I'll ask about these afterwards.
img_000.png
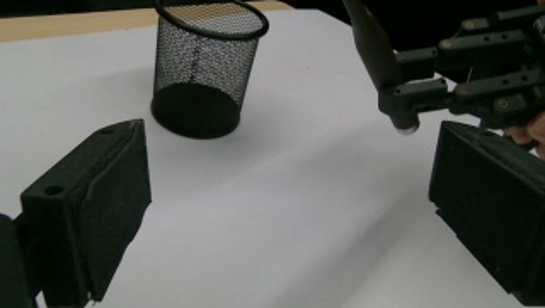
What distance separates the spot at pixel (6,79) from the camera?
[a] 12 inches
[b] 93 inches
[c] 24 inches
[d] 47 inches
a
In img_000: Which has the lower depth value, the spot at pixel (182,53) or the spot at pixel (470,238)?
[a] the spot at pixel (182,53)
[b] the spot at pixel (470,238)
b
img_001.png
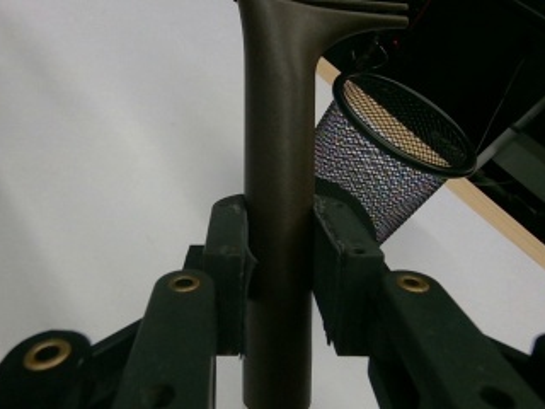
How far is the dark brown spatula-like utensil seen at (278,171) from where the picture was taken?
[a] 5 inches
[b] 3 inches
b
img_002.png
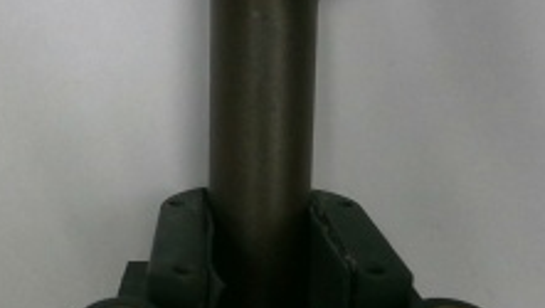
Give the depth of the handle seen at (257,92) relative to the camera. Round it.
3 inches
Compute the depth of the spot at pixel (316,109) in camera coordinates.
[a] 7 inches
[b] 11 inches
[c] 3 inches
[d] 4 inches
d
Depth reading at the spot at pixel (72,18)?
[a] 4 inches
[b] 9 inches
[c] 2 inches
a
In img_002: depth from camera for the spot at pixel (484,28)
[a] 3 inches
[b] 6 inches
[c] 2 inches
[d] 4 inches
d
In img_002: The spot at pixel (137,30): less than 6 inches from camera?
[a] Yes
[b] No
a
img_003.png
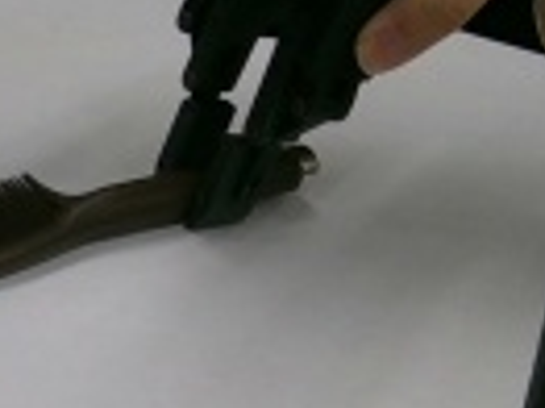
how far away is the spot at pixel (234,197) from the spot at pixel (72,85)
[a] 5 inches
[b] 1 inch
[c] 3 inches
a
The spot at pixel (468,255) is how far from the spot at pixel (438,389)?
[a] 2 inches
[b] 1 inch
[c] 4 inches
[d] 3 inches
c
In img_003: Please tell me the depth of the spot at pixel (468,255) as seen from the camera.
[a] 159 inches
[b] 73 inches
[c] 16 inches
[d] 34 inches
c
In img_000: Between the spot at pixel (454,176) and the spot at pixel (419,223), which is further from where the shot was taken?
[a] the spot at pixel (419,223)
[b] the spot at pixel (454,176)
a
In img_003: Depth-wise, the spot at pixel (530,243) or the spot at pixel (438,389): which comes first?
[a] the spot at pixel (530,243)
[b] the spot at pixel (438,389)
b
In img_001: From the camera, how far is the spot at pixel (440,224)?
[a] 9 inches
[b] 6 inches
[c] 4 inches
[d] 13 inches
d
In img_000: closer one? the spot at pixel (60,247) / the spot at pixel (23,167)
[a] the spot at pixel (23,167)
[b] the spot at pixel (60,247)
b
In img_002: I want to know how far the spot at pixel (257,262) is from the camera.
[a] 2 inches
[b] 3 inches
b
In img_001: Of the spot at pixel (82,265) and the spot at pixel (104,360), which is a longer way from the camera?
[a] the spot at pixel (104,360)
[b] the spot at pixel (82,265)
b
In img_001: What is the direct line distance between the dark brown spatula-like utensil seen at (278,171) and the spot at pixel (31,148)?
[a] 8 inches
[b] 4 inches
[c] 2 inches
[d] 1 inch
a
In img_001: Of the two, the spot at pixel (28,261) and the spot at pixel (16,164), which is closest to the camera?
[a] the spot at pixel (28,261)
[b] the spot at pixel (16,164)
a
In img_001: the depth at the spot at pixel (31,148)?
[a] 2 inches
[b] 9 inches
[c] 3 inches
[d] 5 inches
b
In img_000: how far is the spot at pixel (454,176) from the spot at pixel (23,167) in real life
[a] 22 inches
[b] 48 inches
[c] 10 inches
c
